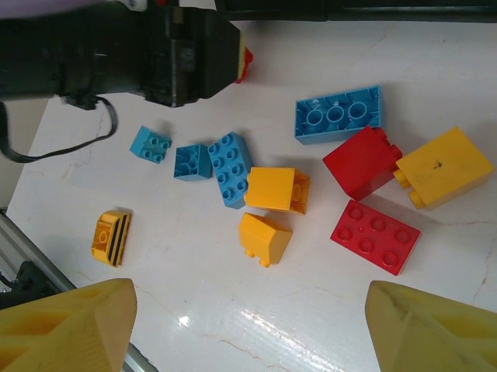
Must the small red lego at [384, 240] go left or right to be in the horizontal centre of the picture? left
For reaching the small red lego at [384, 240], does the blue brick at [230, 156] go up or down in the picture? down
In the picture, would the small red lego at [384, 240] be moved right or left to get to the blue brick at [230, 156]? left
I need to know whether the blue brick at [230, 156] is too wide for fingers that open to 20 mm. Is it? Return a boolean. true
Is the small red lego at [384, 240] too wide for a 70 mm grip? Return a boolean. false
